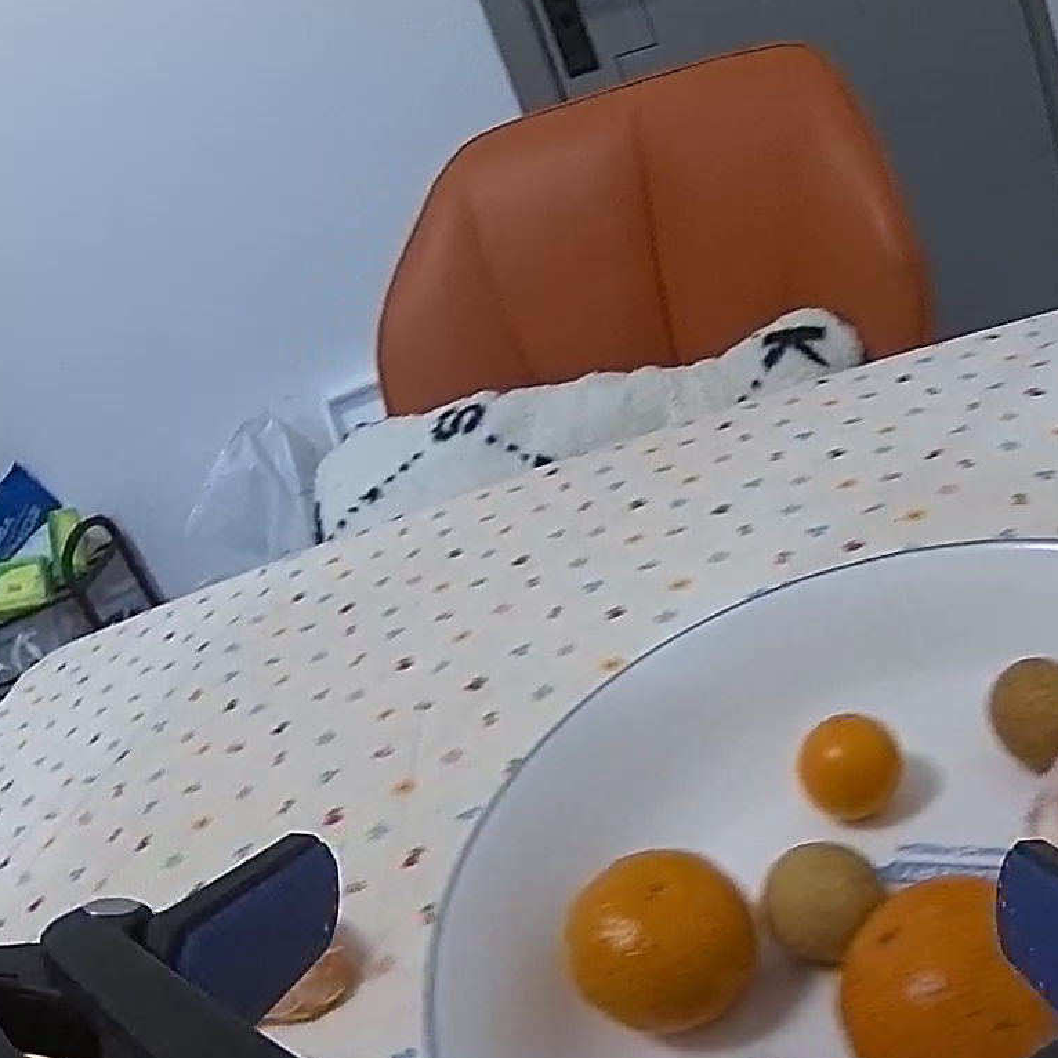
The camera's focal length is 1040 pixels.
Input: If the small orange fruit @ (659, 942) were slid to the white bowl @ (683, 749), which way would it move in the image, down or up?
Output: Up
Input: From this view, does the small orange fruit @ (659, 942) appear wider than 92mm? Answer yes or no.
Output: No
